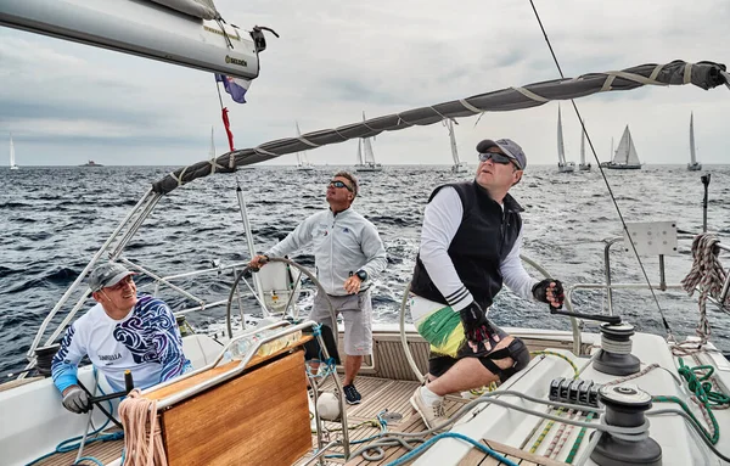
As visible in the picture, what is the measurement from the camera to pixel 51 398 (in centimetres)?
299

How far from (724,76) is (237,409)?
2049mm

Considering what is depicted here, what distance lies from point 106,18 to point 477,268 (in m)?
1.63

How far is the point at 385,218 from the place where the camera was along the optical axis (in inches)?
749

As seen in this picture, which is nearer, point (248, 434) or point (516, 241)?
point (248, 434)

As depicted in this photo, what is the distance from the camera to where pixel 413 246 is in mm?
13289

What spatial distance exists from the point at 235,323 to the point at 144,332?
12.9ft

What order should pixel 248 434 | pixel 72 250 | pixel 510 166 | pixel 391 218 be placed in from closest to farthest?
1. pixel 248 434
2. pixel 510 166
3. pixel 72 250
4. pixel 391 218

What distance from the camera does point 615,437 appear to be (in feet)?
4.25

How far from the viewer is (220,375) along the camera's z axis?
1.70m

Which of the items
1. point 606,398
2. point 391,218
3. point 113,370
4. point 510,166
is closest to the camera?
point 606,398

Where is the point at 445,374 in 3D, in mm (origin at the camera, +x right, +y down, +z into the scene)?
(325, 566, 2148)

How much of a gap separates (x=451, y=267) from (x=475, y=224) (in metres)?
0.22

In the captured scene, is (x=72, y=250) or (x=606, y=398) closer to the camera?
(x=606, y=398)

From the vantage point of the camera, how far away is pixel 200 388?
1612 mm

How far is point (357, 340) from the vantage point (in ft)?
11.3

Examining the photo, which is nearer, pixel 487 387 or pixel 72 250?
pixel 487 387

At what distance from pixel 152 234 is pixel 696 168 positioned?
232ft

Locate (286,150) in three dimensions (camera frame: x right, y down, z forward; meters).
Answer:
(-0.47, -0.50, 3.21)

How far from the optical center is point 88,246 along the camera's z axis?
14344 mm

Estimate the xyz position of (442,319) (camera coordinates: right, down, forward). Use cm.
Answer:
(31, 35, 216)

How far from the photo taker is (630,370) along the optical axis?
2.04 meters

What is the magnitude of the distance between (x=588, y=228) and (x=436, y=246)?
56.3ft
